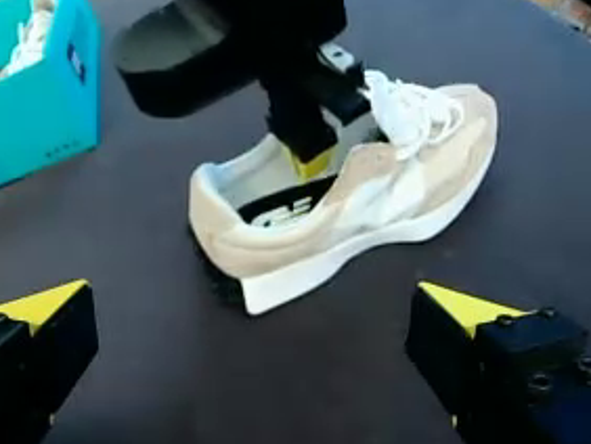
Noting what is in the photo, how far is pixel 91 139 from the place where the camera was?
0.500 meters

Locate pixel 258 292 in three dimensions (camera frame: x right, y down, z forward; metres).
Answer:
(-0.027, 0.054, 0.338)

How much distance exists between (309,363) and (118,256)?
0.693ft

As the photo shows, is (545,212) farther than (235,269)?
Yes

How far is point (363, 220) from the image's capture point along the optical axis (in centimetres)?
30.9

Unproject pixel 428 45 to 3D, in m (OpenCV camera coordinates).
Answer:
(0.174, -0.217, 0.514)

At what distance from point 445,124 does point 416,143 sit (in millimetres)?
43

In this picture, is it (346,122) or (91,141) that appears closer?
(346,122)

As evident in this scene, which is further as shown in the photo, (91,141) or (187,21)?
(91,141)

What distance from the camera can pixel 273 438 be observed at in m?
0.295

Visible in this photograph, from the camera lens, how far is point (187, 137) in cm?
49.1

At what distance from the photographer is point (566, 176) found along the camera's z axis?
1.208 ft

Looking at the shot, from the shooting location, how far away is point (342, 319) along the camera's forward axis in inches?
13.41

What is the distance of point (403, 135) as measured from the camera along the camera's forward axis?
0.959ft

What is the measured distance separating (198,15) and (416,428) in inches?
11.53

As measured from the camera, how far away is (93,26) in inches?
26.09

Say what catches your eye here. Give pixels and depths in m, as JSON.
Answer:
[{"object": "sneaker", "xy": [355, 197], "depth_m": 0.294}]

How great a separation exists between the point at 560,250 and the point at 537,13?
0.380 meters
